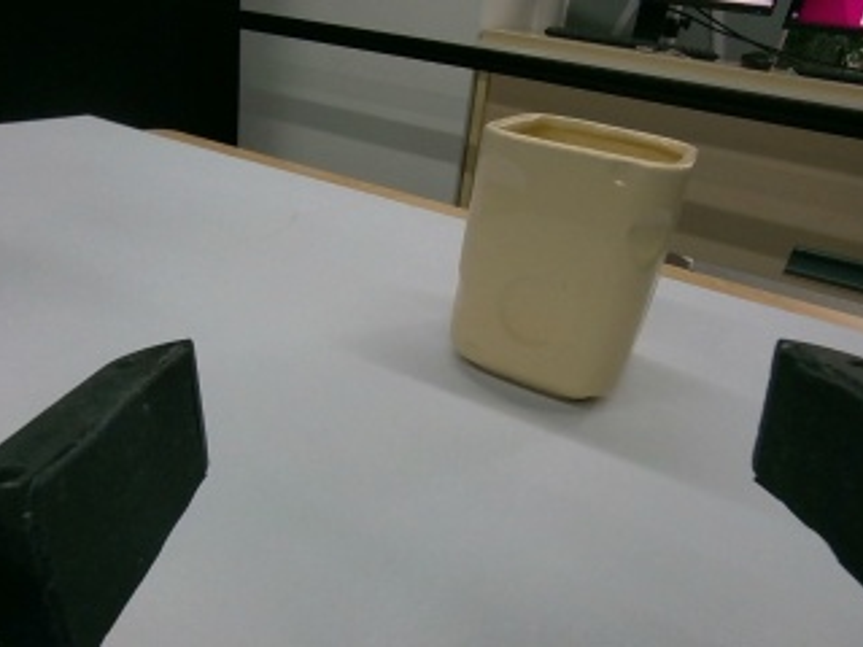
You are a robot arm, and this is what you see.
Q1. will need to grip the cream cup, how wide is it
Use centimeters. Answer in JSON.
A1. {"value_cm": 8}

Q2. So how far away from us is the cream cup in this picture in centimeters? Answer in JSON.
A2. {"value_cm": 23}

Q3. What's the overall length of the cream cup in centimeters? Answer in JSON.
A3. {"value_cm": 13}

